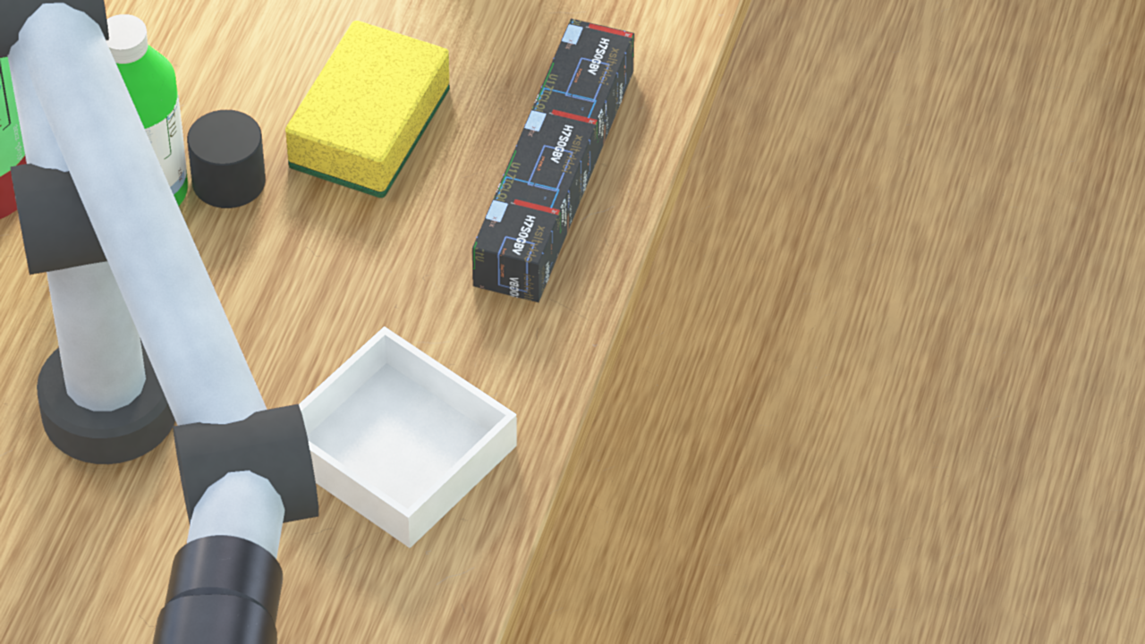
The range from the camera to the box at (x=553, y=161) is 8 feet.
Out of the spot at pixel (x=1132, y=367) and the tray at (x=402, y=436), closest to the camera is the tray at (x=402, y=436).
The distance between the lens and the spot at pixel (x=542, y=321) is 8 feet.
